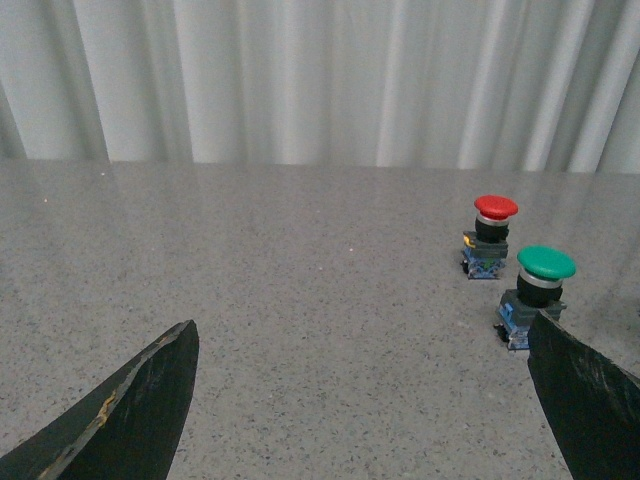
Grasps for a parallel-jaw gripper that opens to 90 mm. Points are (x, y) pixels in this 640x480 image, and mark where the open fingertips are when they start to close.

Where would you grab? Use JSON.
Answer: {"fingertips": [[494, 279], [581, 306]]}

